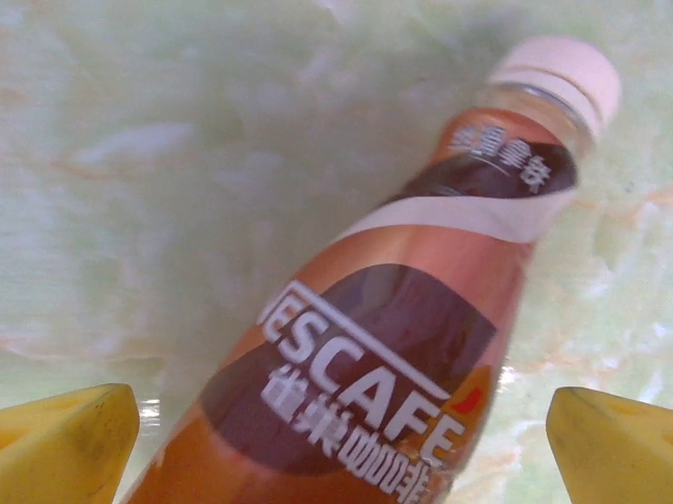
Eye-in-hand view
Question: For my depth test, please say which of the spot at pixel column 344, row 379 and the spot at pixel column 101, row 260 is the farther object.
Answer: the spot at pixel column 101, row 260

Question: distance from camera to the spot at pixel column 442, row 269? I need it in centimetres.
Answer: ~8.1 cm

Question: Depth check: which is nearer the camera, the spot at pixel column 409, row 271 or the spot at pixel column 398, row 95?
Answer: the spot at pixel column 409, row 271

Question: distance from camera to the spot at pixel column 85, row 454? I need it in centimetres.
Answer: ~7.4 cm

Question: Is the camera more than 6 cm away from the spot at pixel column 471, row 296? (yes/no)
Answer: yes

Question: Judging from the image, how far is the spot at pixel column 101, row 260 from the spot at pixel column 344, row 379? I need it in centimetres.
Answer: ~8.0 cm

